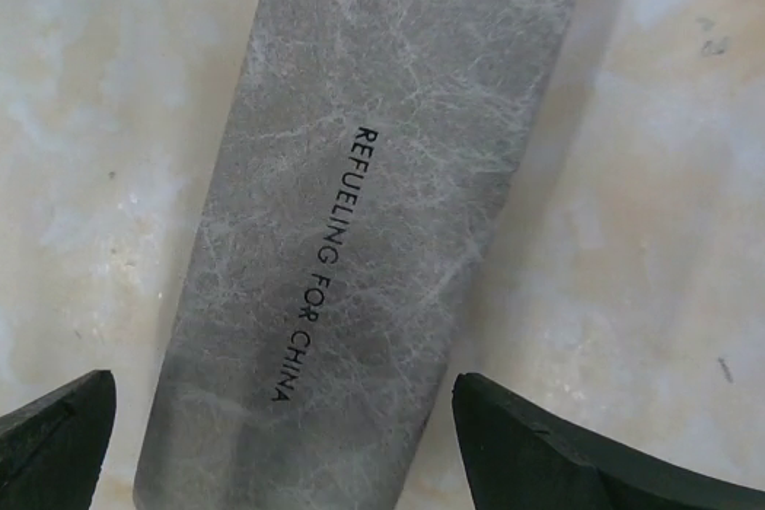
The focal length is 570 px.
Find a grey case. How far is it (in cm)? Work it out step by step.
Pixel: (397, 69)
Opposite edges: (207, 202), (469, 276)
Span in pixels = sqrt((469 - 207)^2 + (276 - 202)^2) = 272 px
Physical span ≈ 6.2 cm
Distance = focal length * physical span / span in pixels = 570 * 6.2 / 272 = 13.0 cm
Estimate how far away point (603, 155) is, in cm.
14.8
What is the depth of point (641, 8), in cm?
14.2
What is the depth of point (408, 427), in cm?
13.3
